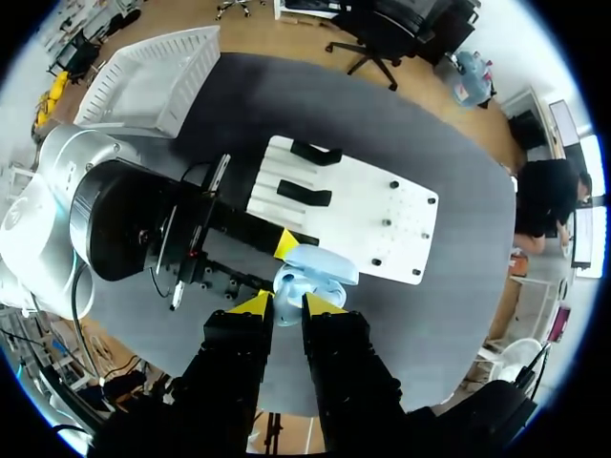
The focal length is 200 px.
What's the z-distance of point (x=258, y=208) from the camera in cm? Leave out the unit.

27.5

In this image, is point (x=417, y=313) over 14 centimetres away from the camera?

Yes.

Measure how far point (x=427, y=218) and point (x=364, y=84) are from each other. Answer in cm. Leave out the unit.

27.1

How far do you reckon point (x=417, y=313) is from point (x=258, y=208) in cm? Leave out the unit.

32.3

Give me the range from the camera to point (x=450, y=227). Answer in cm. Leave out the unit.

29.1

